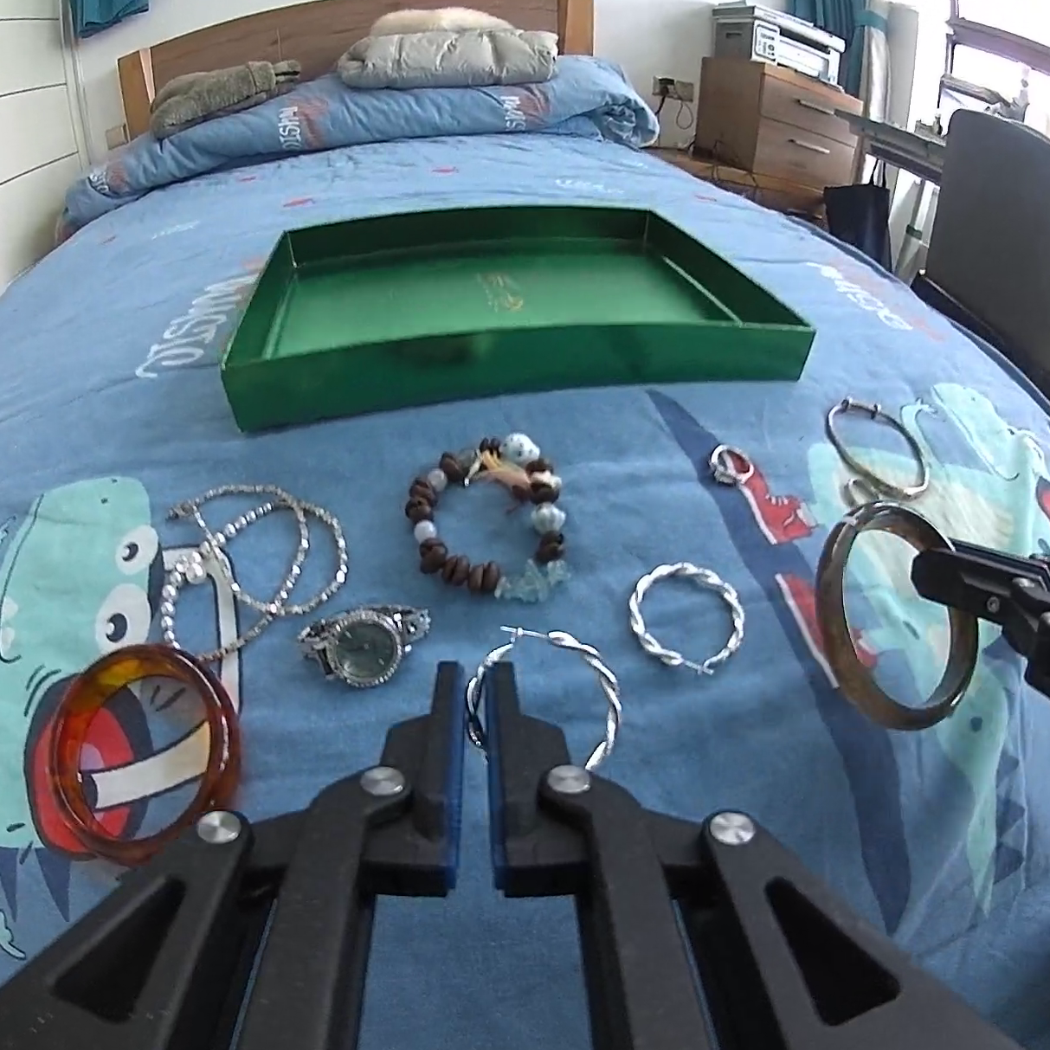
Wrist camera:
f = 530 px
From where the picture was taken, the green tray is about 29cm away.
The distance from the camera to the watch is 16cm.
